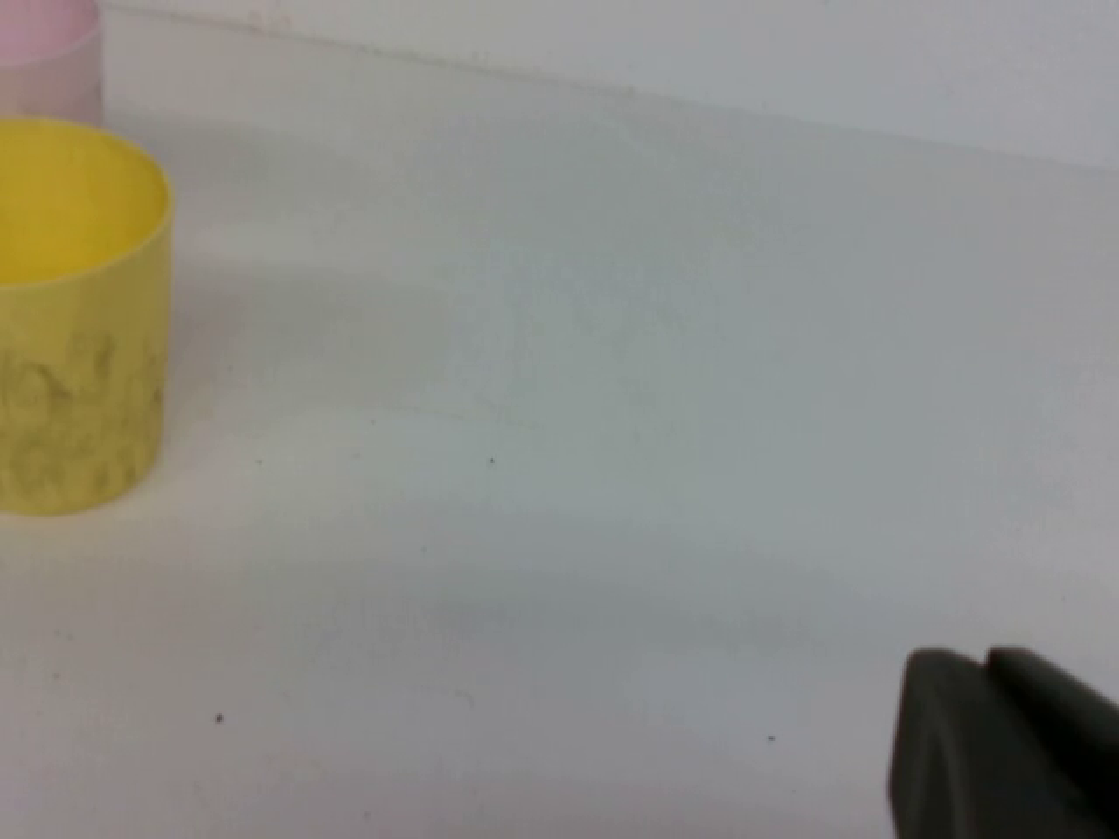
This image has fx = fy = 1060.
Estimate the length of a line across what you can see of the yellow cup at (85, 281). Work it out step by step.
Real size ≈ 10.3 cm
Edge pixels: (85, 126), (85, 509)
Size in the image = 509 − 126 = 383 px
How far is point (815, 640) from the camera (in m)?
0.309
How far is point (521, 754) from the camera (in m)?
0.266
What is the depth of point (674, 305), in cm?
42.5
